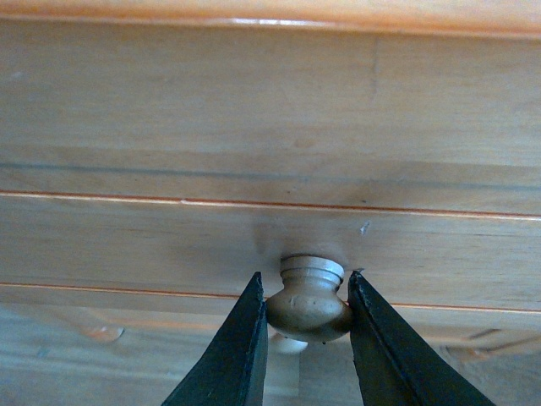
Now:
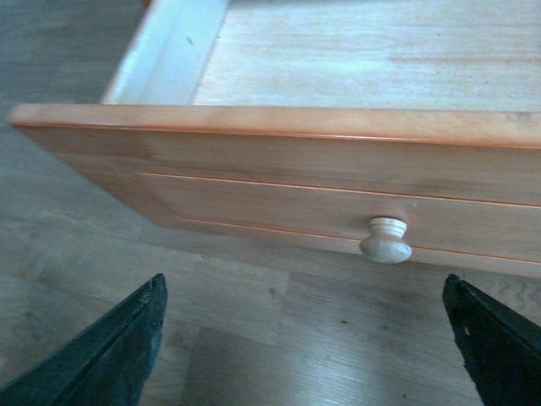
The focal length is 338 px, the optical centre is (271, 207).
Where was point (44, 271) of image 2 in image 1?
out of view
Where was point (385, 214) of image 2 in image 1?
moved
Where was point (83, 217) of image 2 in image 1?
out of view
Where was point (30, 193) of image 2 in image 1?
out of view
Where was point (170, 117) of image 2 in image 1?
out of view
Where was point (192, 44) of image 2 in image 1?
out of view
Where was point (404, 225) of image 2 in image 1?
moved
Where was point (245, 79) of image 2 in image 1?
out of view
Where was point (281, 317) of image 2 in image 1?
out of view
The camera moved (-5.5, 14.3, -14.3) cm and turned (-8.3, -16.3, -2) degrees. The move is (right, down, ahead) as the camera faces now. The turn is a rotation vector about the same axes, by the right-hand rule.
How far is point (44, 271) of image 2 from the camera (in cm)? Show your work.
In image 1: out of view, so can't triangulate
Estimated depth ≈ 62.2 cm
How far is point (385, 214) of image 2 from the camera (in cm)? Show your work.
In image 1: it moved, so can't triangulate
Estimated depth ≈ 16.6 cm
